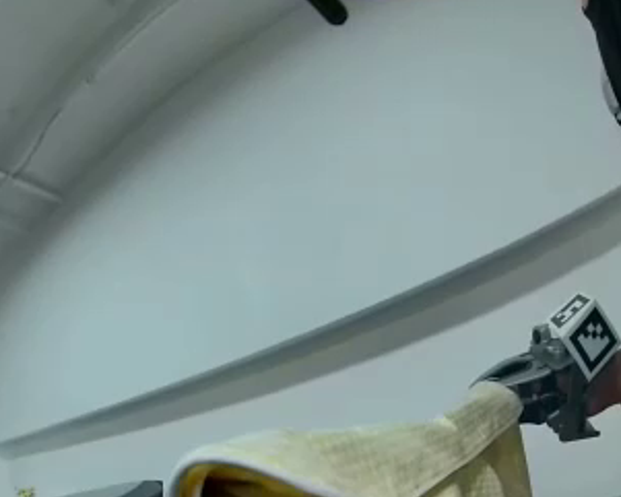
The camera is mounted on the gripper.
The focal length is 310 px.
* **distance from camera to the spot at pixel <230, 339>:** 119 centimeters.
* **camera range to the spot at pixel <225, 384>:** 127 centimeters.
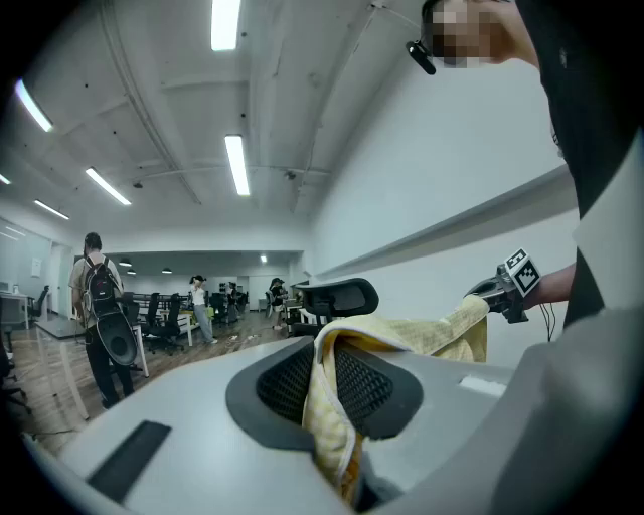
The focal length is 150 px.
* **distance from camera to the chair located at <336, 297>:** 58 centimeters.
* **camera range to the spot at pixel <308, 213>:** 395 centimeters.
